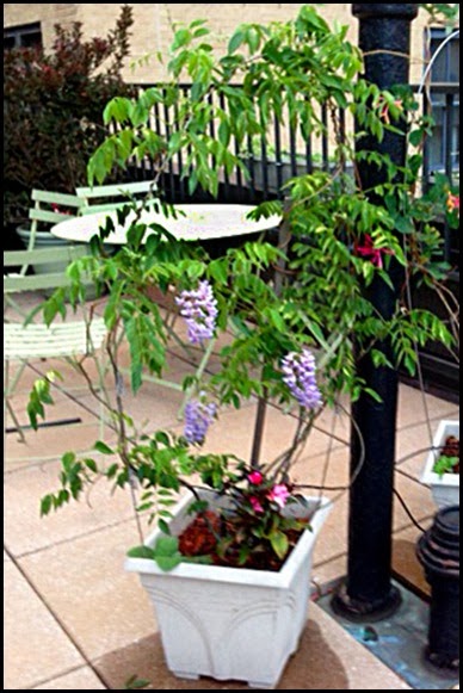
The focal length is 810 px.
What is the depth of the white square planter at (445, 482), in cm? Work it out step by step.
Edge pixels: (440, 421), (440, 508)
Real size ≈ 27.2 cm
Apparent size = 508 − 421 = 87 px
Distance from the camera = focal length × real size ÷ apparent size = 810 × 27.2 ÷ 87 = 253.2 cm
